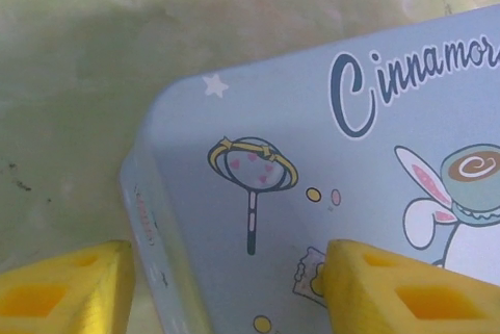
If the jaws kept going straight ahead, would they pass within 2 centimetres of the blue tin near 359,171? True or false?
false
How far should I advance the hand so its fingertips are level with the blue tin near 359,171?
Roughly 14 millimetres ahead of the tips.
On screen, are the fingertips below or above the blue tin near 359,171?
The fingertips appear below the blue tin near 359,171 in the camera image.
